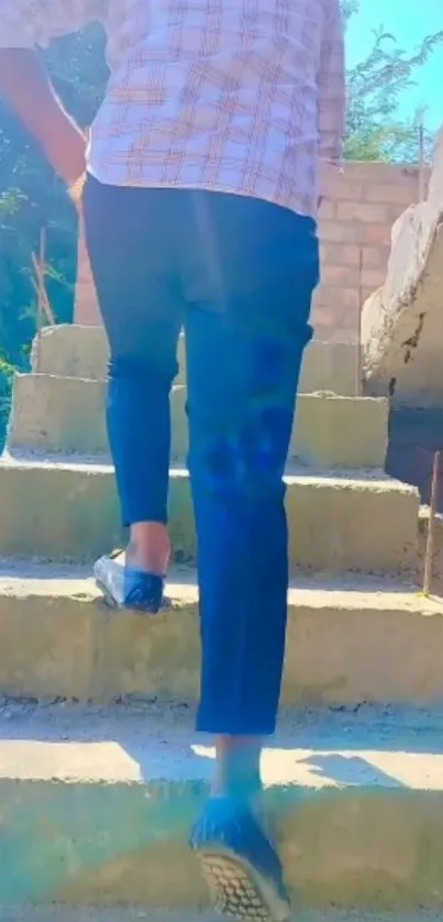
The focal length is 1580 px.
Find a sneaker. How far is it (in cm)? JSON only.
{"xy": [128, 585], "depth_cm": 293.8}
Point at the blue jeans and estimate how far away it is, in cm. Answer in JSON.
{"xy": [229, 406], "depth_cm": 257.8}
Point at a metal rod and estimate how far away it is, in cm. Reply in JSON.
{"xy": [360, 325], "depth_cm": 438.0}
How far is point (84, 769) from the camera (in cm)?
278.4
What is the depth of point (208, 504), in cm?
259.1
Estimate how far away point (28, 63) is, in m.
2.833
